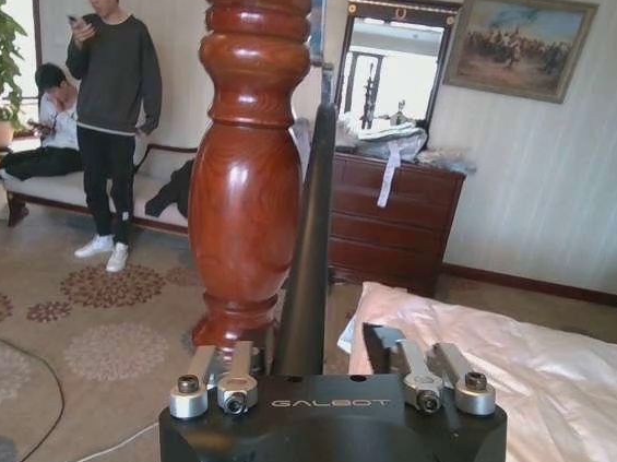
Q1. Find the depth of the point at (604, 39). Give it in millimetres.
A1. 2867 millimetres

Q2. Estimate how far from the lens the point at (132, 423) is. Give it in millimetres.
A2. 1583 millimetres

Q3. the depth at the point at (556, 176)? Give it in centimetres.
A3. 316.0 centimetres

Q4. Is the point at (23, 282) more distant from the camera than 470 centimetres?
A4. no

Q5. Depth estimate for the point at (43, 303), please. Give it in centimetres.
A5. 222.2 centimetres

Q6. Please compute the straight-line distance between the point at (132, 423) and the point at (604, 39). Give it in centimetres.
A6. 350.1 centimetres

